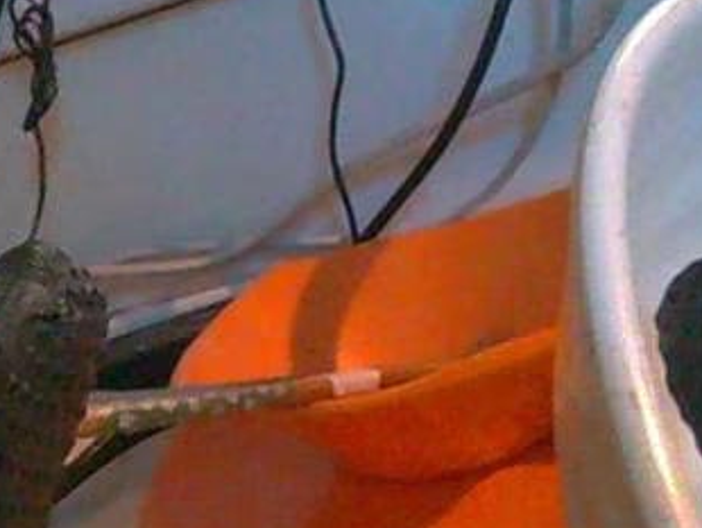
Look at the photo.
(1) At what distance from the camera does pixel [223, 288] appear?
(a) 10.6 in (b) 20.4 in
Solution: b
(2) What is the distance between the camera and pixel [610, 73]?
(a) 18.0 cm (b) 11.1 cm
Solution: b
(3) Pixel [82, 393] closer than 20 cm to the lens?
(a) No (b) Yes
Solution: b
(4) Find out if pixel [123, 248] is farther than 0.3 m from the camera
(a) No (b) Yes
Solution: b
